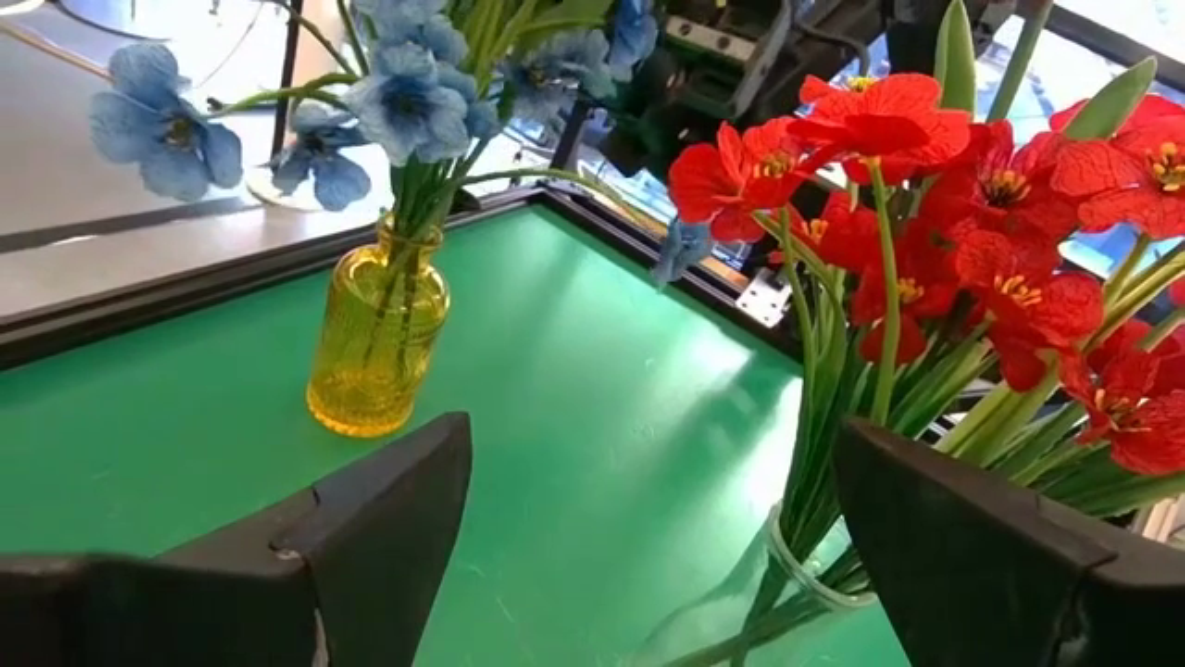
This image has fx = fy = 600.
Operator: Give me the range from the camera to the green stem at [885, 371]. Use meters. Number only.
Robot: 0.172
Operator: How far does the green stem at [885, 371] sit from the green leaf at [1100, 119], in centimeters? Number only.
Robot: 7.6
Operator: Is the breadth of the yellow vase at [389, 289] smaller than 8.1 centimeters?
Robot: yes
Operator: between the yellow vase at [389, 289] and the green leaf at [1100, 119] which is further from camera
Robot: yellow vase
